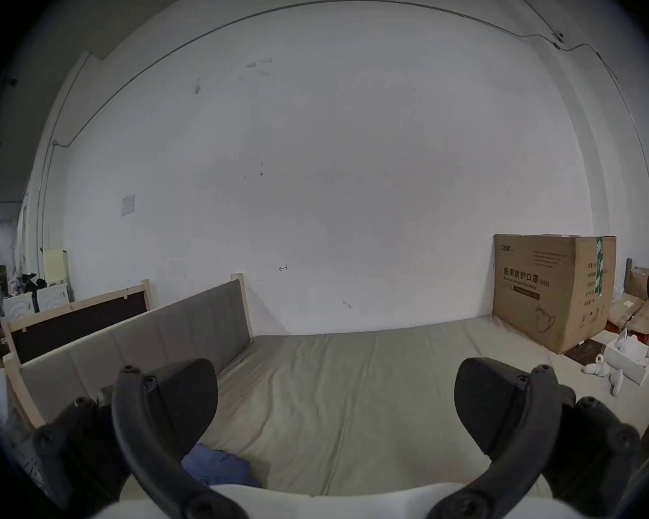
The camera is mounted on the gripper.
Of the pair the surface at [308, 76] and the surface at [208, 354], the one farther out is the surface at [308, 76].
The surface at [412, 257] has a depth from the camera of 109 centimeters.
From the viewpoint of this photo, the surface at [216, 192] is 117 centimeters away.
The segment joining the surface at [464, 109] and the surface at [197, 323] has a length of 184 centimeters.
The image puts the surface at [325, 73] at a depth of 102 centimeters.
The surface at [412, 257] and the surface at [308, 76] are 129 centimeters apart.
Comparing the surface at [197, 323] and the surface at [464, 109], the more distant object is the surface at [464, 109].
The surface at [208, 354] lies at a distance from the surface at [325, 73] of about 167 centimeters.
